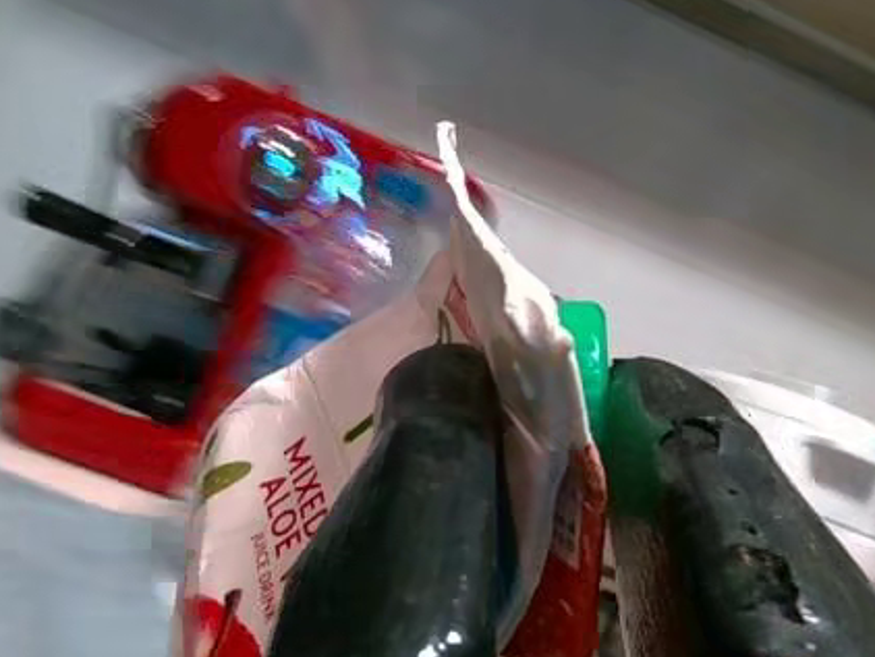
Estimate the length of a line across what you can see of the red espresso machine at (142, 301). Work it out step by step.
Actual size ≈ 27.1 cm
Edge pixels: (6, 423), (344, 124)
Apparent size = √((344 − 6)² + (423 − 124)²) = 451 px
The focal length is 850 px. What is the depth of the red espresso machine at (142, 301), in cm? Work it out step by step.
Distance = focal length × actual size ÷ apparent size = 850 × 27.1 ÷ 451 = 51.1 cm
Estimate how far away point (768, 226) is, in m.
0.846
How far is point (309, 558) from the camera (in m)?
0.064
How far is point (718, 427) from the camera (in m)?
0.075
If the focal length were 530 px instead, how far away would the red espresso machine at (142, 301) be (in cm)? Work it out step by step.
Distance = focal length × actual size ÷ apparent size = 530 × 27.1 ÷ 451 = 31.8 cm
